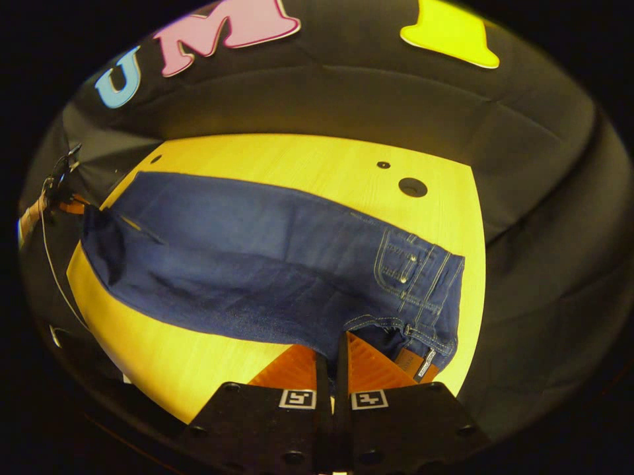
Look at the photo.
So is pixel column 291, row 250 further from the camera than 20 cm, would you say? Yes
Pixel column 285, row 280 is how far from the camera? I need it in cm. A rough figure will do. About 26 cm
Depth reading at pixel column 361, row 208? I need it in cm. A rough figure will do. About 34 cm
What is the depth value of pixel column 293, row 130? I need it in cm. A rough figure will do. About 45 cm
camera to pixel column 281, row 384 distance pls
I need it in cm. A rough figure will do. About 7 cm
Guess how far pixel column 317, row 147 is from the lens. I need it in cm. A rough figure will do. About 44 cm
